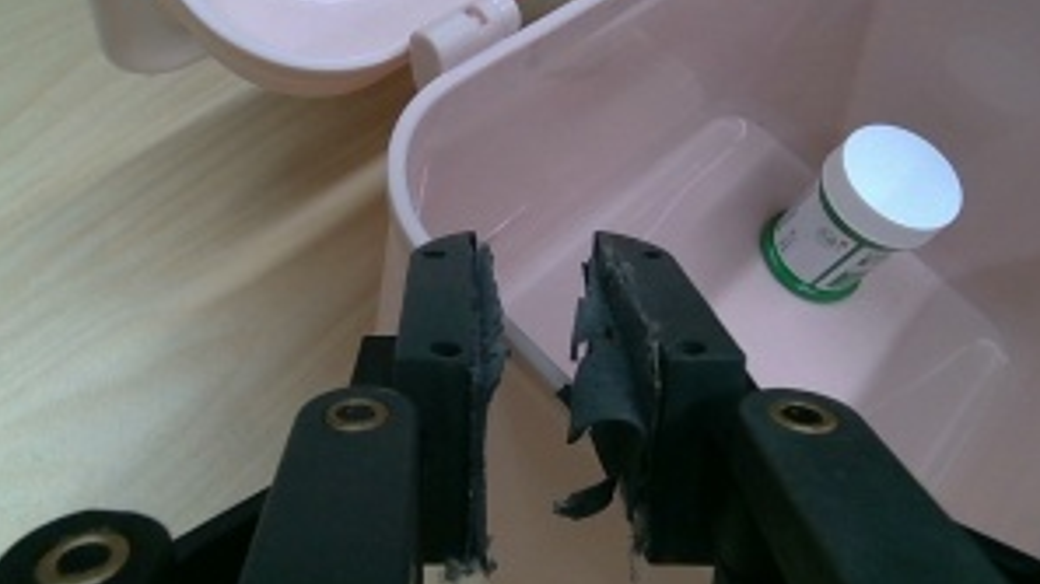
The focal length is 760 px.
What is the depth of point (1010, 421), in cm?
26.7
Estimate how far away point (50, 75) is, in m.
0.266
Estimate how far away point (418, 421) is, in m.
0.071
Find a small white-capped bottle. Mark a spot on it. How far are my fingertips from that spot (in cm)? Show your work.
Where the fingertips would meet: at (540, 275), depth: about 11.2 cm
Small white-capped bottle: at (884, 201), depth: about 23.1 cm
Ahead = object depth - fingertip depth = 23.1 - 11.2 = 11.9 cm
Right of the fingertips: about 11.6 cm
Down from the fingertips: about -2.1 cm
Straight-line distance = sqrt(ahead^2 + right^2 + down^2) = sqrt(11.9^2 + 11.6^2 + (-2.1)^2) = 16.8 cm
